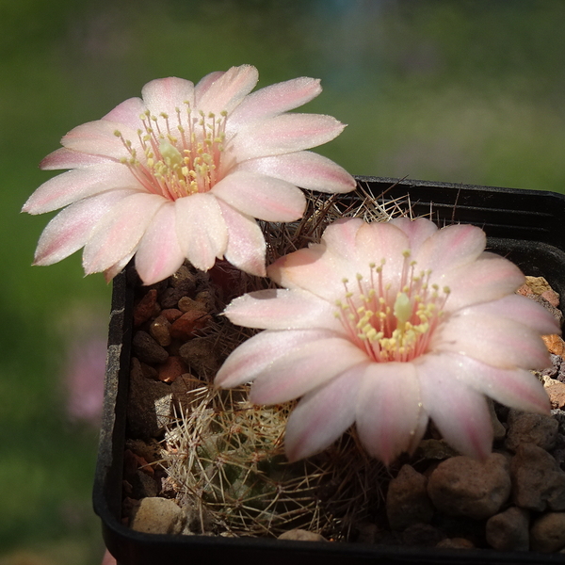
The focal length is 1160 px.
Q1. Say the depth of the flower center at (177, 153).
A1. I'd say 142 mm.

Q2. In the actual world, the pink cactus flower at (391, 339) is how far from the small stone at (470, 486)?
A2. About 19 mm apart.

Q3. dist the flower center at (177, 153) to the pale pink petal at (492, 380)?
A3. ~48 mm

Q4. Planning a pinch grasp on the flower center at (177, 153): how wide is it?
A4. Just about 13 mm.

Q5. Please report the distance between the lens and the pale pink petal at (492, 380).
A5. Estimated at 124 mm.

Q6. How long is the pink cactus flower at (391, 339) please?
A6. 37 mm end to end.

